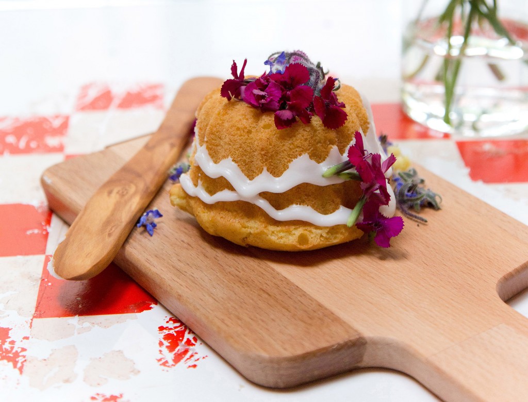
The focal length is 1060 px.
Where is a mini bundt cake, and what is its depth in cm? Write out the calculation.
Position in the image: (276, 160)
Opposite edges: (210, 232), (347, 85)
Size in pixels = sqrt((347 - 210)**2 + (232 - 85)**2) = 201 px
Physical size ~ 8.2 cm
Distance from the camera = focal length * physical size / size in pixels = 1060 * 8.2 / 201 = 43.2 cm
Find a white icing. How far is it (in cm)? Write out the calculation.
Position in the image: (284, 181)
Opposite edges: (181, 184), (392, 173)
Size in pixels = sqrt((392 - 181)**2 + (184 - 173)**2) = 211 px
Physical size ~ 8.6 cm
Distance from the camera = focal length * physical size / size in pixels = 1060 * 8.6 / 211 = 43.2 cm
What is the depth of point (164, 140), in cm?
51.4
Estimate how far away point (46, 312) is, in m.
0.428
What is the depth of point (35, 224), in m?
0.491
